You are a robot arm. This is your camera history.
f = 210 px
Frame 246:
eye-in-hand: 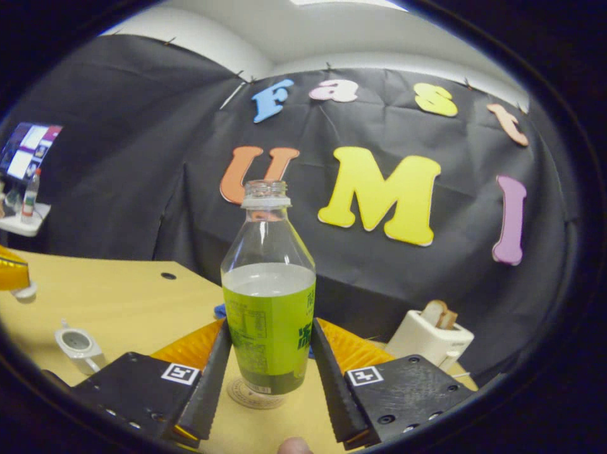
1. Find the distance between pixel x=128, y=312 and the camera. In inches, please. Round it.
11 in
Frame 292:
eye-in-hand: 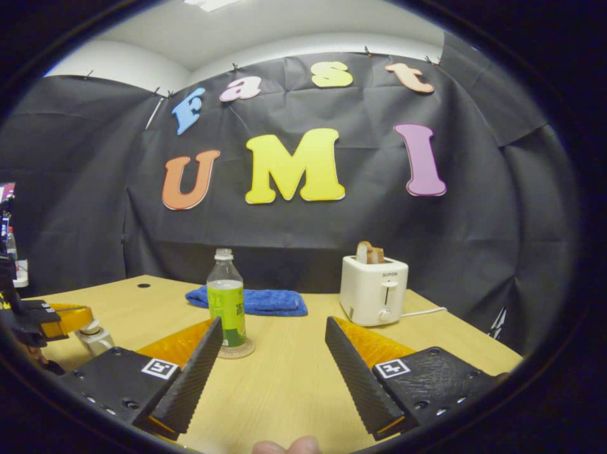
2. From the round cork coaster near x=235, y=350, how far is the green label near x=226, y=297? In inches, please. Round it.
5 in
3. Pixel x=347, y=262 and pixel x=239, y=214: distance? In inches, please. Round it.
17 in
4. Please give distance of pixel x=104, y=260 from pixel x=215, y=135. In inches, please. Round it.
38 in
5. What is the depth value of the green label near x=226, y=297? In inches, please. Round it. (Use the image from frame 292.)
11 in
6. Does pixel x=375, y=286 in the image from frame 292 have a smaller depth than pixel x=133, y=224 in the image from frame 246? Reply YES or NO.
YES
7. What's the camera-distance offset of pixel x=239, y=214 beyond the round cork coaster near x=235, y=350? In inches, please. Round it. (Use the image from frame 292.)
17 in
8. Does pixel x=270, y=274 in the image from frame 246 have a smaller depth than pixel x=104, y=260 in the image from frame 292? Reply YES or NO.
YES
